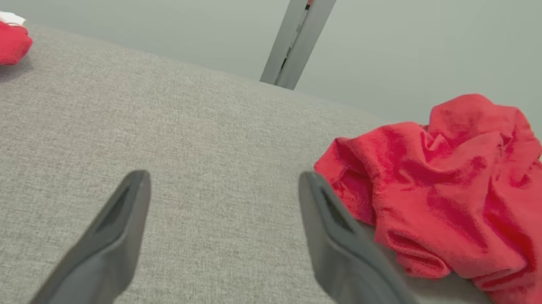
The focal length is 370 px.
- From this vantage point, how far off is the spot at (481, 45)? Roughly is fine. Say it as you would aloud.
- Seventy-eight centimetres
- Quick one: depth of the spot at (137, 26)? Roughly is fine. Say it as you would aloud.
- Sixty-four centimetres
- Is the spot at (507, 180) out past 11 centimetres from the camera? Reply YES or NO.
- YES
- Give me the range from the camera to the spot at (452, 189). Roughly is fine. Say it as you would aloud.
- Twenty-three centimetres
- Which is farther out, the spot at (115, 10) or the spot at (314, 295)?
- The spot at (115, 10)
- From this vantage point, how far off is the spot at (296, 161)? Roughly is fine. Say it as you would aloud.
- Thirty centimetres
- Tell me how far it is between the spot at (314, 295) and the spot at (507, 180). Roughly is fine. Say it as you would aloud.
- Seventeen centimetres
